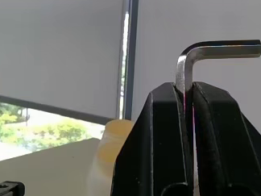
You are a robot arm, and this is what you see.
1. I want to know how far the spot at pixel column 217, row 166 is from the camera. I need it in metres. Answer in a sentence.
The spot at pixel column 217, row 166 has a depth from the camera of 0.064m.
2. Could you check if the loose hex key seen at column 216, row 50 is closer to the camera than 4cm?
no
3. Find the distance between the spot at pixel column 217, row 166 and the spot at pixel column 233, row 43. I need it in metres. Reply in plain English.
Straight-line distance, the spot at pixel column 217, row 166 to the spot at pixel column 233, row 43: 0.048m.
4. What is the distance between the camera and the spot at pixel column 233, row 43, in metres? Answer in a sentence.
The distance from the camera to the spot at pixel column 233, row 43 is 0.098m.
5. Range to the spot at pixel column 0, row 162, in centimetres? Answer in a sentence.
Along the camera's viewing axis, the spot at pixel column 0, row 162 is 71.1cm out.
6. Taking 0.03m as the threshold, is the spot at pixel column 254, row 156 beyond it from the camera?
yes
